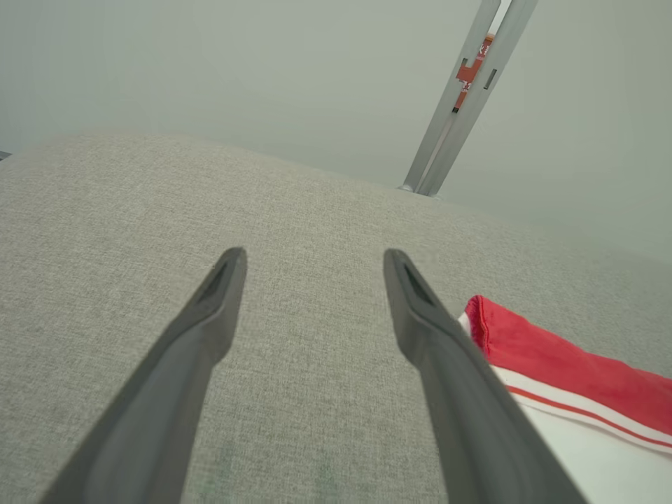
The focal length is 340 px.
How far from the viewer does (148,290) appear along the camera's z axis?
8.36 inches

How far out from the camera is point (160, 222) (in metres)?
0.261

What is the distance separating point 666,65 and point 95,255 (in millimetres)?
889

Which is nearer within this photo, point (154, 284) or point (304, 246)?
point (154, 284)

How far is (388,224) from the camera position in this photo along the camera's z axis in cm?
34.9

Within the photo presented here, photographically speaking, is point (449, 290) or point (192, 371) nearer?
point (192, 371)

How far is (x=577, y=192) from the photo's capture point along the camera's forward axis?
752 millimetres

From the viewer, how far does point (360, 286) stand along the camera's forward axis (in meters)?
0.265

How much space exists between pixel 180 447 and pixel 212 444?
0.118 metres

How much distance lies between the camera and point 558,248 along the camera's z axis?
1.379ft

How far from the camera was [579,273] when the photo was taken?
38.2 cm

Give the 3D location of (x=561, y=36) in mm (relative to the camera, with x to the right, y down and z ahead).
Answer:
(375, -360, 575)

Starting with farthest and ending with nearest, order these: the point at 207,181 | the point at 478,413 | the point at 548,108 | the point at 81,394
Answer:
the point at 548,108 → the point at 207,181 → the point at 81,394 → the point at 478,413

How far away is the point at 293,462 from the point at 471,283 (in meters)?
0.210

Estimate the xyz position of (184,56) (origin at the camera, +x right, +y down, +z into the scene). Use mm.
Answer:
(-286, -373, 606)

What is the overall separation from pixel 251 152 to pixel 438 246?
247 mm

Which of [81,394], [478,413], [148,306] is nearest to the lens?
[478,413]

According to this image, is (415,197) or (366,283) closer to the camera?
(366,283)

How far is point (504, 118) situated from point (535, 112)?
5.5 cm

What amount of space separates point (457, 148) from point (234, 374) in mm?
659

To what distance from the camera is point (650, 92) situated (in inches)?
24.59

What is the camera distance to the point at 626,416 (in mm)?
218

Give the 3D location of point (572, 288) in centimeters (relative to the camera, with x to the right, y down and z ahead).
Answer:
(22.9, 3.5, 34.8)
